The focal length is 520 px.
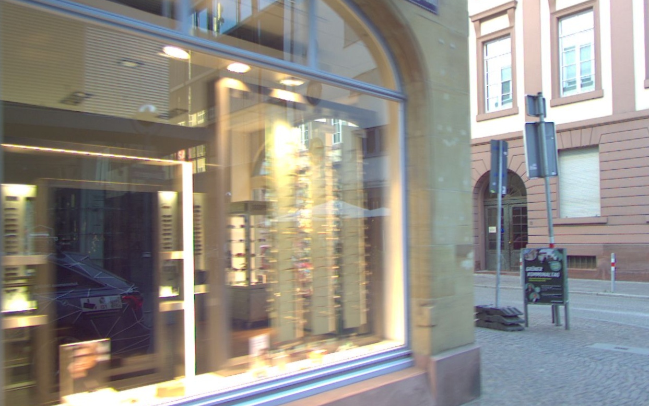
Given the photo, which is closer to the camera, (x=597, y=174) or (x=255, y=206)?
(x=255, y=206)

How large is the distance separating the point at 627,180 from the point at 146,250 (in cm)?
1595

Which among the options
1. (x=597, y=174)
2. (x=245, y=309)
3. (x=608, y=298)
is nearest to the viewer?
(x=245, y=309)

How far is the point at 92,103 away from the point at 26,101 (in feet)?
2.59

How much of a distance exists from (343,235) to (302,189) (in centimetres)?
83

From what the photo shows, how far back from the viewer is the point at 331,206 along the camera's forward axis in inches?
168

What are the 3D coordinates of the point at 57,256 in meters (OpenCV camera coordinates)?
(-1.67, 0.32, 3.16)

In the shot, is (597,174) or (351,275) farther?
(597,174)

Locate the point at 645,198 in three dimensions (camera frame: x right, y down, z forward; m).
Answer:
(9.30, -0.12, 15.43)

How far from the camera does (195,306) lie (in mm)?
9124

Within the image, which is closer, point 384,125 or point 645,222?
point 384,125

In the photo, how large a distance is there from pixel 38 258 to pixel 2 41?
1289 millimetres

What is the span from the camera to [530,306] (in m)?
8.59

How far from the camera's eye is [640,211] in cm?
1549

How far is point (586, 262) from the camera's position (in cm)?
1672

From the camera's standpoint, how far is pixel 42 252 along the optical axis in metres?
3.03

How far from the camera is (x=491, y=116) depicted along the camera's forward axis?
1904cm

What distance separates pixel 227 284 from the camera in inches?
137

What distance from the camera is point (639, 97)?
15.6 metres

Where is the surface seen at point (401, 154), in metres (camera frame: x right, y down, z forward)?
(0.64, -0.39, 4.42)

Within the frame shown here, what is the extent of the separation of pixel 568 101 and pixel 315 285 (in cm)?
1562

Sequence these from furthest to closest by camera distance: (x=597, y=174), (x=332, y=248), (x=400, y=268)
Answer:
(x=597, y=174) → (x=400, y=268) → (x=332, y=248)

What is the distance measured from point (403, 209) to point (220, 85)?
1.83 m
